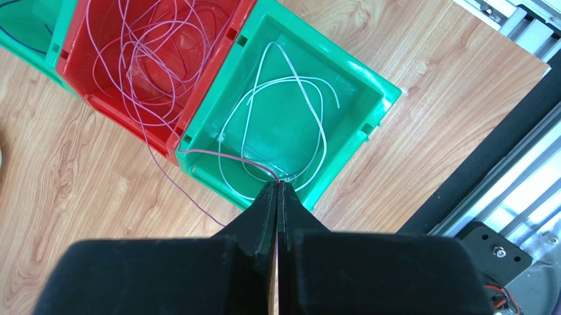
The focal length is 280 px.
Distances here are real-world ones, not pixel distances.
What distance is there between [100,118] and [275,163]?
0.700 feet

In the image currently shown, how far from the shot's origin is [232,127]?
303 millimetres

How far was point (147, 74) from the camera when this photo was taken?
0.301m

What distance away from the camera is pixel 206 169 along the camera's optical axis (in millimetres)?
280

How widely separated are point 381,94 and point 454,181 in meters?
0.170

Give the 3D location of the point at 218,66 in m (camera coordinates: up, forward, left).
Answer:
(0.068, 0.213, 0.044)

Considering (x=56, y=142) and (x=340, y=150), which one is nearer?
(x=340, y=150)

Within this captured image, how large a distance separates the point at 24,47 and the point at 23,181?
19.3 cm

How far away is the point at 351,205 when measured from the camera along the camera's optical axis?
310mm

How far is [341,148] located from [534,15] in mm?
227

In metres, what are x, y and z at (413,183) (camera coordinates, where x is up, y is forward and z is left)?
(-0.028, 0.293, -0.142)

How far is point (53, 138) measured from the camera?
0.345 metres

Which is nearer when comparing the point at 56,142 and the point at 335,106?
the point at 335,106

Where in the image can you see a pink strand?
(228, 155)

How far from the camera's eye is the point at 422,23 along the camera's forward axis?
253 millimetres

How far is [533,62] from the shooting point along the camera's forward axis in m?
0.249

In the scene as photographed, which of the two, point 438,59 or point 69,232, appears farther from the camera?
point 69,232

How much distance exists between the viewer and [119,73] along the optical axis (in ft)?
0.936
